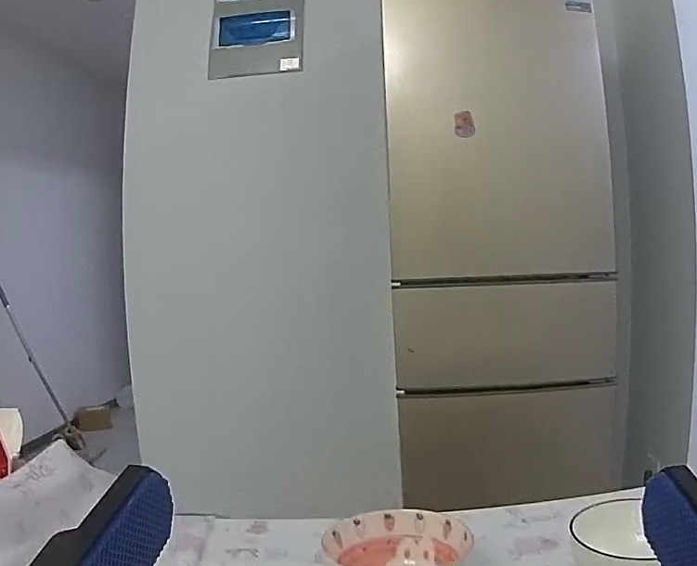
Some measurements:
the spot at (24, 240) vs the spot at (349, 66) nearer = the spot at (349, 66)
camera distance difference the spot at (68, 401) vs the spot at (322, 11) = 4.8 feet
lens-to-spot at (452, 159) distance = 4.0 feet
